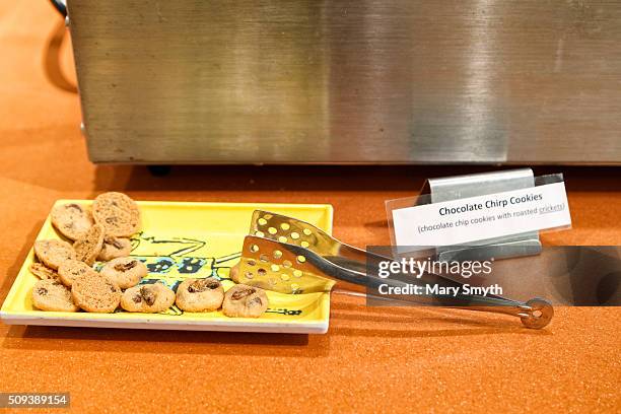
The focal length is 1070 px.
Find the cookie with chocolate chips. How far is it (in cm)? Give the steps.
Position in the image: (147, 298)
Opposite edges: (121, 300), (174, 296)
Size in the image = sqrt((174 - 121)**2 + (300 - 296)**2) = 53 px
Real size ~ 4.1 cm
Distance = focal length * real size / size in the image = 1070 * 4.1 / 53 = 82.8 cm
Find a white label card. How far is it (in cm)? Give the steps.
Position in the image: (482, 217)
Opposite edges: (395, 229), (567, 205)
Size in the image = sqrt((567 - 395)**2 + (229 - 205)**2) = 174 px
Real size ~ 14.4 cm
Distance = focal length * real size / size in the image = 1070 * 14.4 / 174 = 88.6 cm
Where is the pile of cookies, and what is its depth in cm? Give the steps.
Position in the image: (119, 269)
Opposite edges: (36, 243), (263, 312)
Size in the image = sqrt((263 - 36)**2 + (312 - 243)**2) = 237 px
Real size ~ 18.8 cm
Distance = focal length * real size / size in the image = 1070 * 18.8 / 237 = 84.9 cm
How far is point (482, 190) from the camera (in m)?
0.893
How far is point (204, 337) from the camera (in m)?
0.829
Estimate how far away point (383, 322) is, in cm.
85.1
